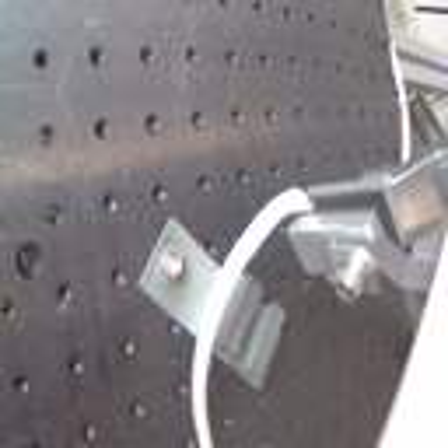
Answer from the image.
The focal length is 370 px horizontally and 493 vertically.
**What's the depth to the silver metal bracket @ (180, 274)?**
Looks like 17.0 cm.

